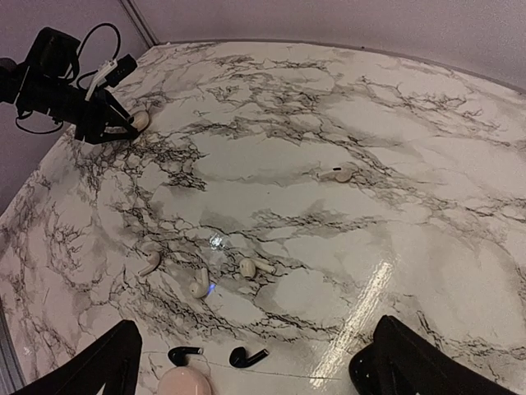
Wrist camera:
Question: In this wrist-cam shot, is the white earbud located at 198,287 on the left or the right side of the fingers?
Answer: The answer is left.

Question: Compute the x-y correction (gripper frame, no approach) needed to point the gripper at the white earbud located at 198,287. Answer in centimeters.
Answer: Move 5.3 centimetres to the left and 9.7 centimetres down.

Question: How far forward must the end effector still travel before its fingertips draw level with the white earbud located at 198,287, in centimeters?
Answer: The white earbud located at 198,287 is 12.5 centimetres ahead.

